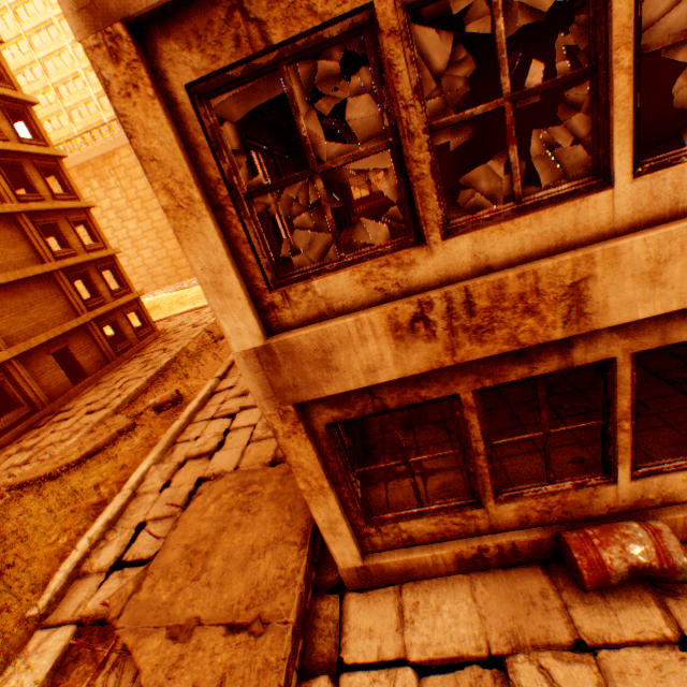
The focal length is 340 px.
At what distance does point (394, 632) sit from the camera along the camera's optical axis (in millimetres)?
3791

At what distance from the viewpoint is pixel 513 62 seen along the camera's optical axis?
8195 millimetres

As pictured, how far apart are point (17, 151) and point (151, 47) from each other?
24269 mm

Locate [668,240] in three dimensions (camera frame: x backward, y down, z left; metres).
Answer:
(-2.53, -0.75, -2.39)

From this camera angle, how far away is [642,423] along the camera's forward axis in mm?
4730

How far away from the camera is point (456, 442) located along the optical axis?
5484 millimetres

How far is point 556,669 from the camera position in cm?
307

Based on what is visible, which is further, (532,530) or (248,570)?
(248,570)

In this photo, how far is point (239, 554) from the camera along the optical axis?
15.5 feet

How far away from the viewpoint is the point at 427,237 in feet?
8.96

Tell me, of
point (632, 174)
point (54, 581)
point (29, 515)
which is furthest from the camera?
point (29, 515)

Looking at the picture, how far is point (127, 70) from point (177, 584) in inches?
223

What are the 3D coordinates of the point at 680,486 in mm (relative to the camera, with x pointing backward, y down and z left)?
(-3605, 1504, -3532)

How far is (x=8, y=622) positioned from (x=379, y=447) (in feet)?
21.3

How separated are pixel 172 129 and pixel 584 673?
5.54m

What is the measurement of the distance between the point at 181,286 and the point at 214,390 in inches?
1362

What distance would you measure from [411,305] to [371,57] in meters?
1.75

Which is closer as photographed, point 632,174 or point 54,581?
point 632,174

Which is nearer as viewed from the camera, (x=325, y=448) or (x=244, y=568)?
(x=325, y=448)

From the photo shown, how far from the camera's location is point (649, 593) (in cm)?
338

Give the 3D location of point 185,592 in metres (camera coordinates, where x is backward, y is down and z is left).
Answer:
(-4.49, 3.25, 2.07)

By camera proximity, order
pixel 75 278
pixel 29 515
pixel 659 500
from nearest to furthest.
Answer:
pixel 659 500 → pixel 29 515 → pixel 75 278

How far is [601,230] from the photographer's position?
2639 millimetres
